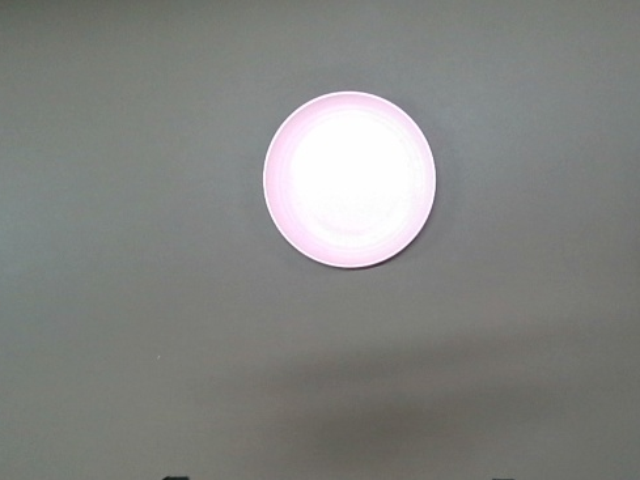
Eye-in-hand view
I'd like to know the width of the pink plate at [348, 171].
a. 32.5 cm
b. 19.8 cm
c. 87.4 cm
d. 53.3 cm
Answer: b.
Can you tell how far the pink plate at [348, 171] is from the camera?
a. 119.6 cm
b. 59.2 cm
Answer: b.
